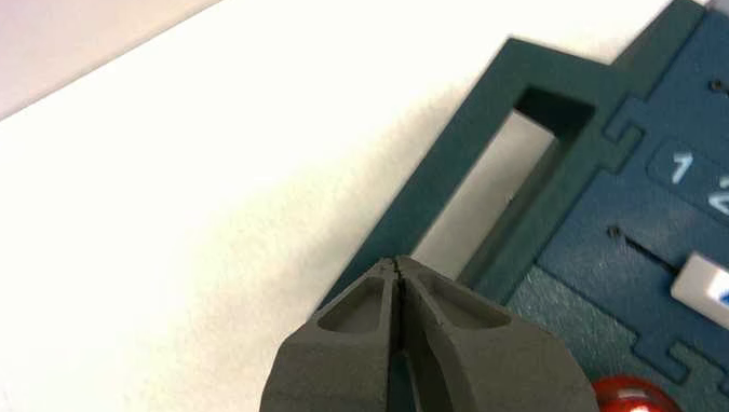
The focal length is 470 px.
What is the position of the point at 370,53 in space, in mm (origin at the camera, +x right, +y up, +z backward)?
(4, 83, -252)

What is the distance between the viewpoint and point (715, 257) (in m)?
0.14

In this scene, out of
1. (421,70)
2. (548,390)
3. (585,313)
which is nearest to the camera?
(548,390)

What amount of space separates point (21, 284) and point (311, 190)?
180 mm

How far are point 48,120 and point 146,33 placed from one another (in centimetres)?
7.8

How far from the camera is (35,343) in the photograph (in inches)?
10.41

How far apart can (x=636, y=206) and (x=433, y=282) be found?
79 mm

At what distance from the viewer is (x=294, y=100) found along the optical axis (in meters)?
0.26

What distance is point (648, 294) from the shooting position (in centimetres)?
14.4

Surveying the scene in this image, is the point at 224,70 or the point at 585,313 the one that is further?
the point at 224,70

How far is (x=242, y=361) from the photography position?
9.71 inches

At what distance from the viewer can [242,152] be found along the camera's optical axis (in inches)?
10.10

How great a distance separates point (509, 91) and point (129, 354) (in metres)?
0.23

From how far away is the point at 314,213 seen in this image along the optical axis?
0.813 feet

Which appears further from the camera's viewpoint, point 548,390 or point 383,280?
point 383,280

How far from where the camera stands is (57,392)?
0.26 metres

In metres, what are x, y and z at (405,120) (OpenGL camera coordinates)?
(0.022, 0.045, -0.245)
